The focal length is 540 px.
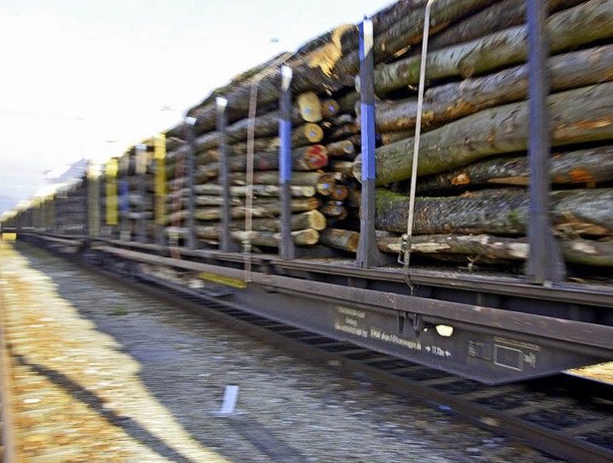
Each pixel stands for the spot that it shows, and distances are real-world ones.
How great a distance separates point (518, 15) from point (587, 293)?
1.94m

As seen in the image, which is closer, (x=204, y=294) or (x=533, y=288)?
(x=533, y=288)

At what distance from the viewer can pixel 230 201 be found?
23.4 ft

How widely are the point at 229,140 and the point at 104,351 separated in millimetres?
3122

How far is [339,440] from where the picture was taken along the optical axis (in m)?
3.50

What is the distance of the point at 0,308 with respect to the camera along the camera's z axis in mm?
8437

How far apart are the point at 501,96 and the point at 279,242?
10.3 ft

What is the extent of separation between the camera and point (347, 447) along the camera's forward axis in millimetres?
3391

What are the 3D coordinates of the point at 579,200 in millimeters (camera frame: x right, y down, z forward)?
(1539, -177, 3024)

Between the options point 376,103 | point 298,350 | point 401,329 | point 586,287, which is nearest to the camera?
point 586,287

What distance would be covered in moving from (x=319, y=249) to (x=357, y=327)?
1.42 meters

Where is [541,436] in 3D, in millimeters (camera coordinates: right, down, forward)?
(1439, 1253, 3284)

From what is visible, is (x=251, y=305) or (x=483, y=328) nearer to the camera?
(x=483, y=328)

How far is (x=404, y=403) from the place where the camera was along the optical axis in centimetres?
417

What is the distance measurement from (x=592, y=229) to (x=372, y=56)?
95.7 inches

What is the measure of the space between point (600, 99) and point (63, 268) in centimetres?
1643

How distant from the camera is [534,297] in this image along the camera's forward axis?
2.94 m

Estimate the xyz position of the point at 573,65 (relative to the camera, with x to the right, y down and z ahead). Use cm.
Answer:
(155, -96, 312)

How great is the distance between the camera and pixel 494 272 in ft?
12.2

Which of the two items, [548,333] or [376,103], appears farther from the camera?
[376,103]

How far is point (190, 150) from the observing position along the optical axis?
8.12 m

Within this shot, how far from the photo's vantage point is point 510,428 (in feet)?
11.4

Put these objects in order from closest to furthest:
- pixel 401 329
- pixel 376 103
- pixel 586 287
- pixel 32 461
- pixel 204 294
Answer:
pixel 586 287 → pixel 32 461 → pixel 401 329 → pixel 376 103 → pixel 204 294
